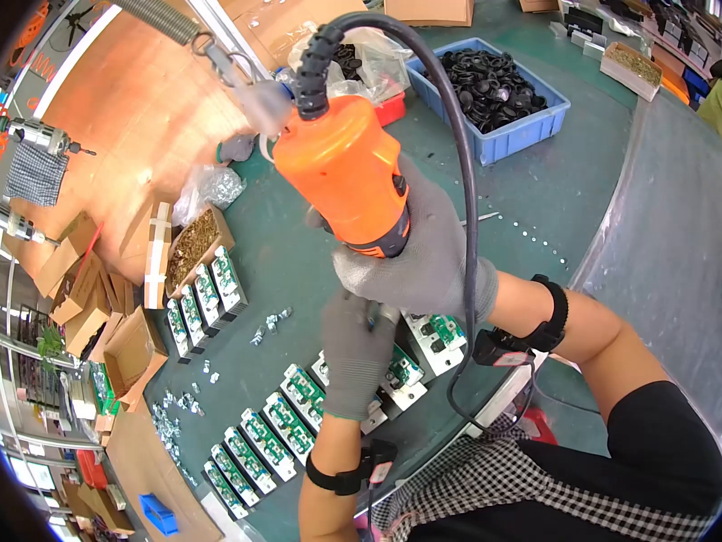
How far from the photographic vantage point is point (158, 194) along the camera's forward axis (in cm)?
63.0

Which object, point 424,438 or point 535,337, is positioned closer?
point 535,337

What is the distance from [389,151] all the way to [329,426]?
0.817 ft

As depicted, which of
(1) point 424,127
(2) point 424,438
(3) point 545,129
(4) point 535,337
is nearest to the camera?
(4) point 535,337

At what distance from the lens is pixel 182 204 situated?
0.533m

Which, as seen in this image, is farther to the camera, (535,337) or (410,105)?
(410,105)

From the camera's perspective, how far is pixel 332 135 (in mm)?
83

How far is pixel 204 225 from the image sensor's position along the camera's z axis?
0.587 m

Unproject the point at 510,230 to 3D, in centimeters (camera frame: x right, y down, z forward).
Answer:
(22.2, -5.8, 36.8)

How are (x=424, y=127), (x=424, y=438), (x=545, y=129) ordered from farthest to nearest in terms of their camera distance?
1. (x=424, y=127)
2. (x=545, y=129)
3. (x=424, y=438)

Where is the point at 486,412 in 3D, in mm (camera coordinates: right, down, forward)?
(185, 217, 349)

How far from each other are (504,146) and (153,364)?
86.3 cm

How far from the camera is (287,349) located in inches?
17.56

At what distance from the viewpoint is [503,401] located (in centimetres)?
34.7

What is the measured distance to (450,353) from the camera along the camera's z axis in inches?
12.87

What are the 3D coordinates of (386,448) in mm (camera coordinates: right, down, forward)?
(26, 213, 284)

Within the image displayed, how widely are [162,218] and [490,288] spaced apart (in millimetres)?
668

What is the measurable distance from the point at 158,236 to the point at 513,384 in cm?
71.7

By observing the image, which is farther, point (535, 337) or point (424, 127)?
point (424, 127)

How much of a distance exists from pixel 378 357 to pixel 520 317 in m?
0.139

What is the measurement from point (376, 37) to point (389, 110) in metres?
0.185

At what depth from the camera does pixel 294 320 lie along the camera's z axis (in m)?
0.456

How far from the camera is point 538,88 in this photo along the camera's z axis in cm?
34.3
